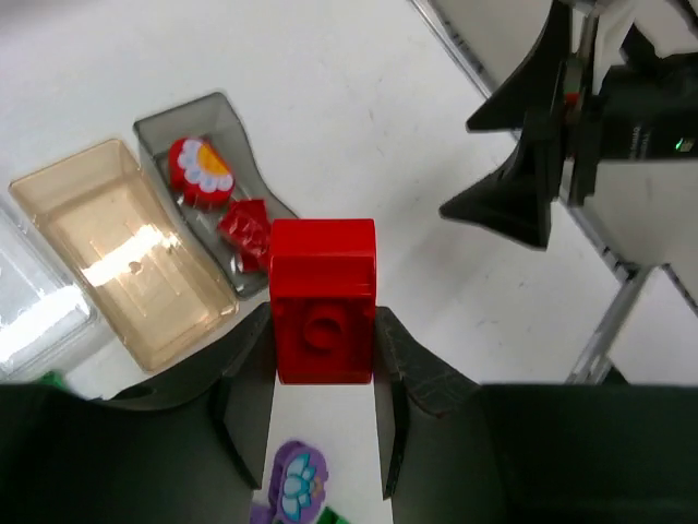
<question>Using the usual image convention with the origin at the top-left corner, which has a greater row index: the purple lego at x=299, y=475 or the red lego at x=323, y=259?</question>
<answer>The purple lego.</answer>
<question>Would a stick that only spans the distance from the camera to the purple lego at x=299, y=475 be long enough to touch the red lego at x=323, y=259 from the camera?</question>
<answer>Yes.</answer>
